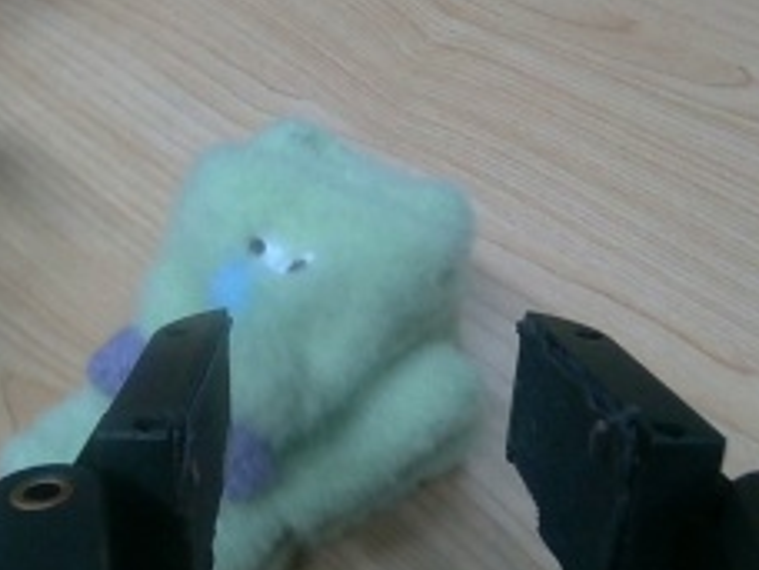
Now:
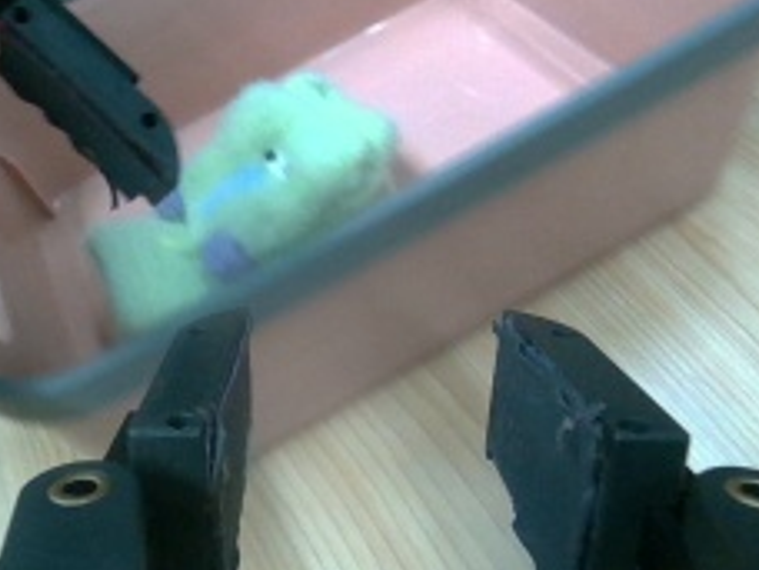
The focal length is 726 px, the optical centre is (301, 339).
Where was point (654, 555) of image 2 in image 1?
on the gripper
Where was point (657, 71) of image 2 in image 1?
out of view
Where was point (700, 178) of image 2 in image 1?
out of view
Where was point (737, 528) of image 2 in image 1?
on the gripper
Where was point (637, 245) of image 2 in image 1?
out of view
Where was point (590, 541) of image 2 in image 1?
on the gripper
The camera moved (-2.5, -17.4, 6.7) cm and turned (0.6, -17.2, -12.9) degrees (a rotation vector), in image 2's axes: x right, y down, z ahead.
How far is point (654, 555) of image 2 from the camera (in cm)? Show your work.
In image 1: it moves with the camera, so can't triangulate
Depth by eye ≈ 7.4 cm
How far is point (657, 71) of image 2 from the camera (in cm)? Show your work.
In image 1: out of view, so can't triangulate
Depth by eye ≈ 18.0 cm
